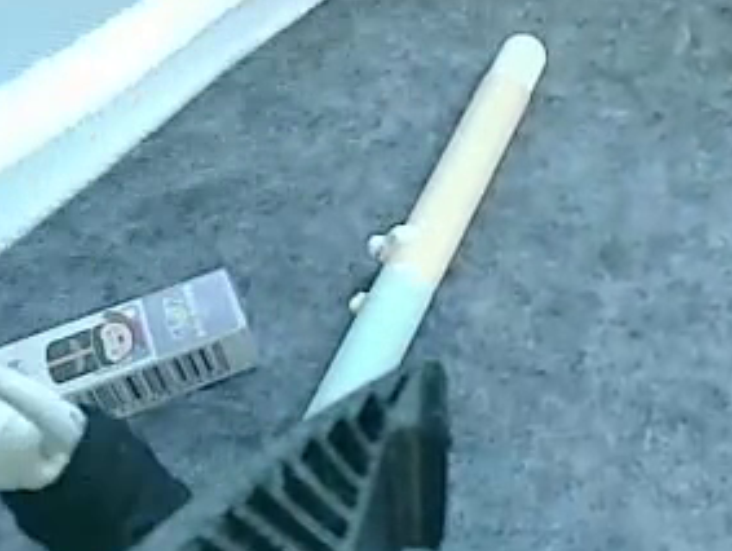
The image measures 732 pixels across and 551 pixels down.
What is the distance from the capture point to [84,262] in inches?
10.23

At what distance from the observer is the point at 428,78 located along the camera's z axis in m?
0.280

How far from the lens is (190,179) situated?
26.9cm

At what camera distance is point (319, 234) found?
10.12 inches

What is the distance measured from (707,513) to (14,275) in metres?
0.150

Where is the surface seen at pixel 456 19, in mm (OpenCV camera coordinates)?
(22, -65, 291)

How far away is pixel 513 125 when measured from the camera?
0.865 feet

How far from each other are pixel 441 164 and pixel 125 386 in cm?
8.0

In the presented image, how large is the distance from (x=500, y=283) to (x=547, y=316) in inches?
0.50

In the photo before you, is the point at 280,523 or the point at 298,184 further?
the point at 298,184

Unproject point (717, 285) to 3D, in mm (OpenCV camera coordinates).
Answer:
(74, 3, 239)

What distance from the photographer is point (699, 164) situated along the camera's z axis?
0.844 ft

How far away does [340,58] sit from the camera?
0.286 metres

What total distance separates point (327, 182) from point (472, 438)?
71mm

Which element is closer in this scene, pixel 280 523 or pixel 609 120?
pixel 280 523

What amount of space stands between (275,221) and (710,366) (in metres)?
0.098

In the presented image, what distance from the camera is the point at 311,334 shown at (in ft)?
0.800

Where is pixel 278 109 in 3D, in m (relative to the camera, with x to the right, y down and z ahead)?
(-0.021, -0.039, 0.278)

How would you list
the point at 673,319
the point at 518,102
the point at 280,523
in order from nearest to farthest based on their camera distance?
the point at 280,523, the point at 673,319, the point at 518,102

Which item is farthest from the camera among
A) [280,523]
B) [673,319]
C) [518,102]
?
[518,102]

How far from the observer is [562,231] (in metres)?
0.251

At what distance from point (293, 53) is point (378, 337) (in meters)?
0.089
